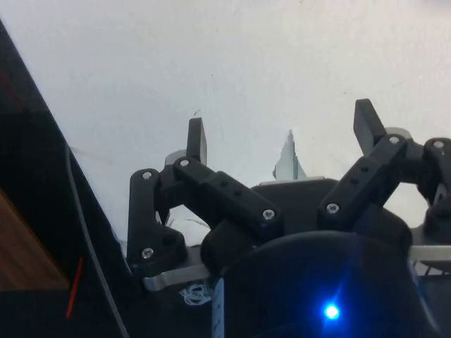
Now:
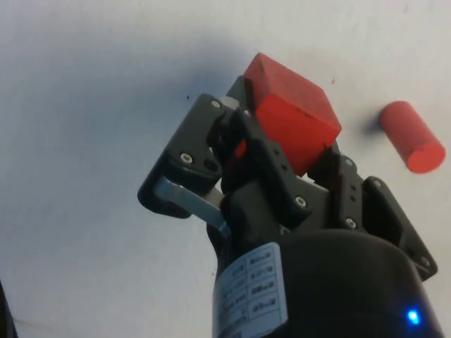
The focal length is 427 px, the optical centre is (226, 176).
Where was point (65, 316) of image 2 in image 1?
[109, 154]
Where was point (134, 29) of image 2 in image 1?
out of view
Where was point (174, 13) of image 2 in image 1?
out of view
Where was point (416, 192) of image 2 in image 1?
[321, 22]
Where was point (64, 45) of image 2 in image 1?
out of view
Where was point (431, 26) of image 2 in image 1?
out of view
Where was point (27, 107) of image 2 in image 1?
out of view
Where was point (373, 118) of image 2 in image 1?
out of view
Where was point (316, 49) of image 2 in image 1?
out of view
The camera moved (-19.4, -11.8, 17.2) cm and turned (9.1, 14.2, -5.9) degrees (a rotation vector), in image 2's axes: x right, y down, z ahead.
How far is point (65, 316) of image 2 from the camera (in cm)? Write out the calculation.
Same point in image 1: (109, 154)
Lens distortion: small
Without the rotation = (109, 154) rotated by (-9.1, -14.2, 5.9) degrees = (-17, 204)
Shift in y = 204 - 316 = -112 px
Pixels from centre = 204 - 176 = 28 px
Depth = (focal length * move down - pixels from centre * move ahead) / shift = (427 * (-11.8) - 28 * 17.2) / (-112) = (-5038.6 - 481.6) / (-112) = -5520.2 / (-112) = 49.3 cm
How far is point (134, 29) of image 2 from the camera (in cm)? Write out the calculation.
Same point in image 1: out of view, so can't triangulate
Depth by eye: about 29.5 cm
